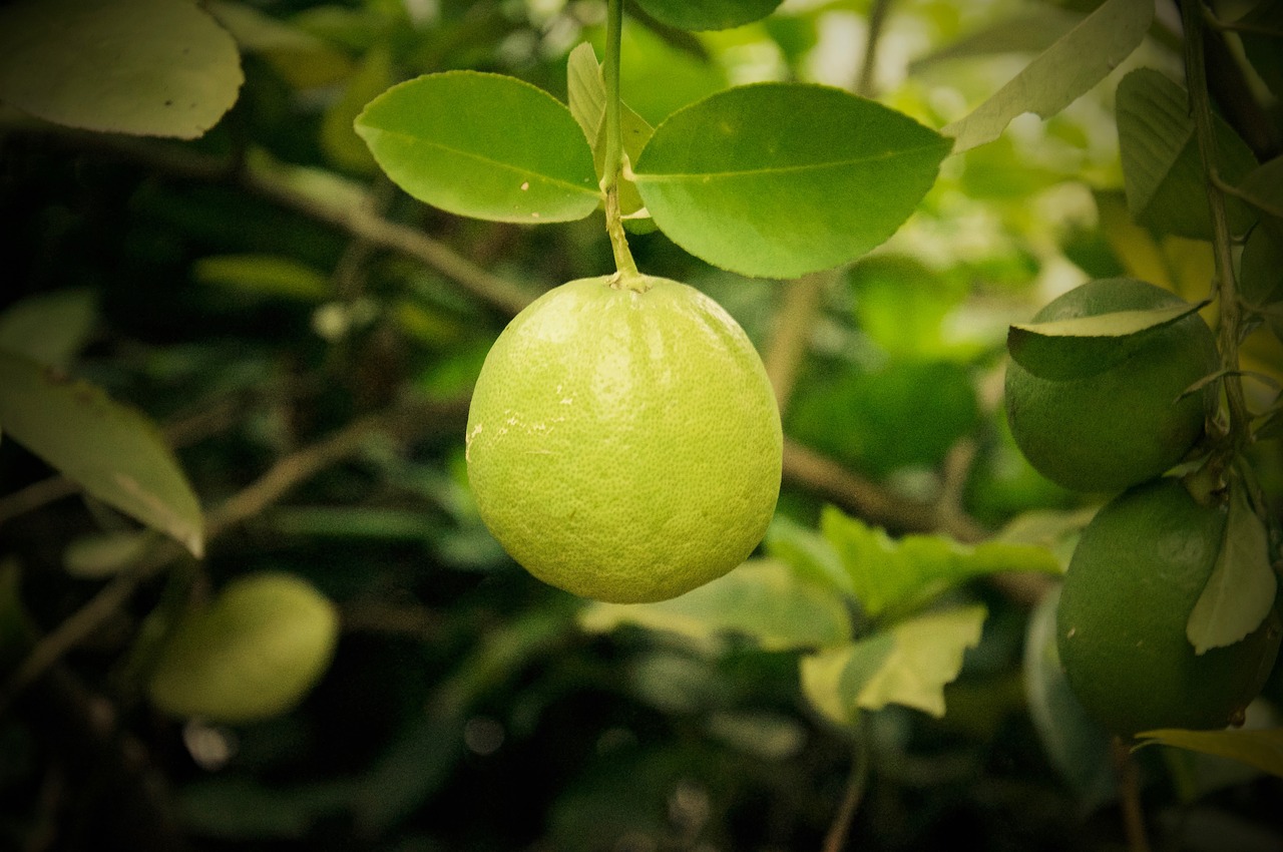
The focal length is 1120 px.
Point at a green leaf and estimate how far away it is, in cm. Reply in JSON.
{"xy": [786, 176], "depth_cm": 23.1}
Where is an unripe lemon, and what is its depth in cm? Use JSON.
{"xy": [623, 439], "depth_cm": 22.5}
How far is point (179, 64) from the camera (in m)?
0.272
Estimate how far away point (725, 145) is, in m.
0.231
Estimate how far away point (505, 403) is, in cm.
23.2
